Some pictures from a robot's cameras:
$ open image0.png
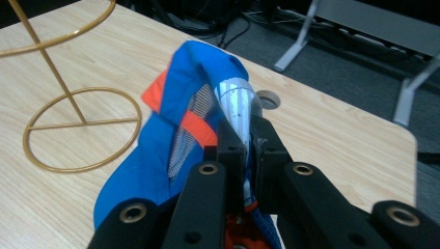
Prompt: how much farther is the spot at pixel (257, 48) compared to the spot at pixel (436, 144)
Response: ~438 mm

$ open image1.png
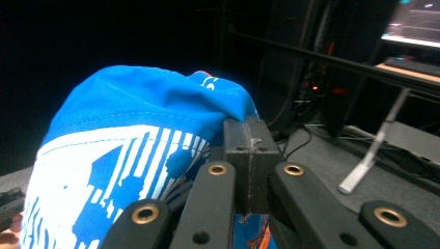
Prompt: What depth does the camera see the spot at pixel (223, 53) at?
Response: ~1437 mm

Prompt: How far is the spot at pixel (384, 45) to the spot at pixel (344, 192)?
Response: ~874 mm

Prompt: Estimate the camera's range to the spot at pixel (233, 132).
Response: ~98 mm

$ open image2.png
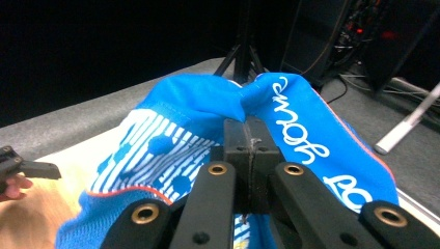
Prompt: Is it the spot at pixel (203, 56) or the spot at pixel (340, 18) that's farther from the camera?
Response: the spot at pixel (203, 56)

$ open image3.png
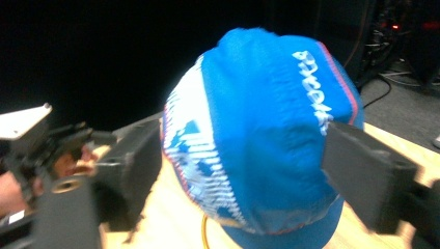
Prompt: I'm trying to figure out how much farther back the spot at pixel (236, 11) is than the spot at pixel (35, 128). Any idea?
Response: ~931 mm

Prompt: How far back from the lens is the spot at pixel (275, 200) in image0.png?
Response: ~82 mm

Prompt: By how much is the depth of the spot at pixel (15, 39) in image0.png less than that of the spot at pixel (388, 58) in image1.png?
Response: 718 mm

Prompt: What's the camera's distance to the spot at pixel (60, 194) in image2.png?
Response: ~358 mm

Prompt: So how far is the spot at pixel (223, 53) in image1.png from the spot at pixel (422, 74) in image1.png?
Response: ~1008 mm

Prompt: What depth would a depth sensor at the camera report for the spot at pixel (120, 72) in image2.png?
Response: ~1212 mm

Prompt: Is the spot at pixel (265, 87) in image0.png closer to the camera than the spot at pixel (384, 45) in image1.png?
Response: yes

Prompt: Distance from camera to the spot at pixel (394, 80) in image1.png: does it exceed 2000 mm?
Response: no

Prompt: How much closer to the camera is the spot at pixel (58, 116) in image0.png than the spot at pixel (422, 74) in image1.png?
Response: 650 mm

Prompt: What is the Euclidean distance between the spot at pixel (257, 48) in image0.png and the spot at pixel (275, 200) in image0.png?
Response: ~1641 mm

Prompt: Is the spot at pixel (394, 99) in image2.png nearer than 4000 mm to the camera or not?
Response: yes

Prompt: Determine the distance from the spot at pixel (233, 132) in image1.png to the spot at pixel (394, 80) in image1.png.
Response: ~1017 mm

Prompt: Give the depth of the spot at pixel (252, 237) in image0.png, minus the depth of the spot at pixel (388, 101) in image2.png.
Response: -1492 mm

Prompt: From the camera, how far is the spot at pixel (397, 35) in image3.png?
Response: ~1487 mm

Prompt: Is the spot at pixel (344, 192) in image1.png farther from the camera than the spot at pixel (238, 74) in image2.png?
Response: no

